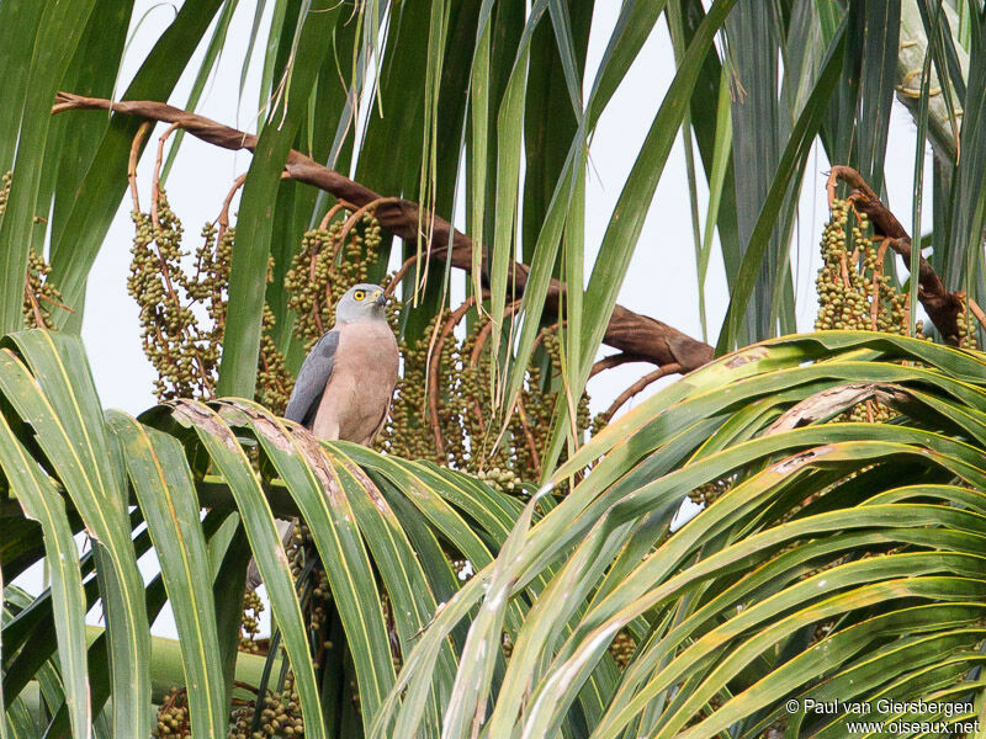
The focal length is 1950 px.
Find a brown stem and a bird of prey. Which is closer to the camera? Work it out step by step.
Brown stem: pixel (407, 226), depth ~ 154.1 cm
Bird of prey: pixel (345, 379), depth ~ 195.3 cm
Depths: 154.1 < 195.3
Closer: brown stem
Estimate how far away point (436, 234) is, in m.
1.55
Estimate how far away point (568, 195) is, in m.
1.21
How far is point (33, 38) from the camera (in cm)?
137.3
